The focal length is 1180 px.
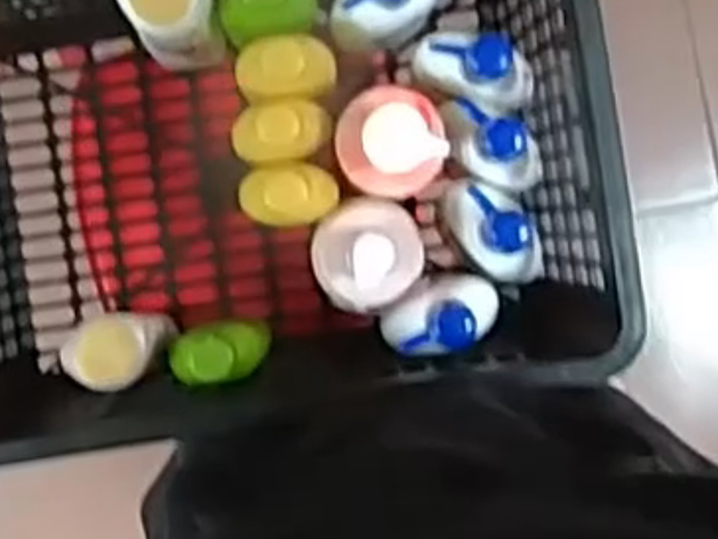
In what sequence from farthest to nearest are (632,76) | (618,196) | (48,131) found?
(632,76)
(48,131)
(618,196)

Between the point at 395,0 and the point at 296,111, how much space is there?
0.355 ft

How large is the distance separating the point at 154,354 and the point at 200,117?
0.270 meters

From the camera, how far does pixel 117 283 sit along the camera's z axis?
40.67 inches

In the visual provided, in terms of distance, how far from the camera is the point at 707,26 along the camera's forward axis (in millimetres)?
1500

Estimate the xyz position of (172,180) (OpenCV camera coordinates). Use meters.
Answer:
(-0.165, -0.078, 1.028)

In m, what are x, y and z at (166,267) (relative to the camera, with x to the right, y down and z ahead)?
(-0.170, -0.002, 1.031)

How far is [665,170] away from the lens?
1.503m

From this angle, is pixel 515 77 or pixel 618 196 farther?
pixel 515 77

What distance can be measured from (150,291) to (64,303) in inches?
3.09

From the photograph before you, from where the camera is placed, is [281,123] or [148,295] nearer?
[281,123]

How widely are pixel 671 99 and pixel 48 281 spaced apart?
32.55 inches

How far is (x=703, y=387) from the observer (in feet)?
5.026

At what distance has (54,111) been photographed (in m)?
1.018

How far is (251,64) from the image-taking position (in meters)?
0.818

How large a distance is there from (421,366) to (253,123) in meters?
0.207

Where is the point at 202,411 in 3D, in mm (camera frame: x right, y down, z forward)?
(-115, 104, 863)

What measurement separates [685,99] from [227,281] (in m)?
0.719

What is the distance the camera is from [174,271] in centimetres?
103.0

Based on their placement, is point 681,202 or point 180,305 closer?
point 180,305

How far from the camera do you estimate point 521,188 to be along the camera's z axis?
2.832 feet

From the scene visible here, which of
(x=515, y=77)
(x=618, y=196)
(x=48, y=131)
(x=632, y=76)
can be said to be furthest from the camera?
(x=632, y=76)

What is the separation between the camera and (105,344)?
803mm
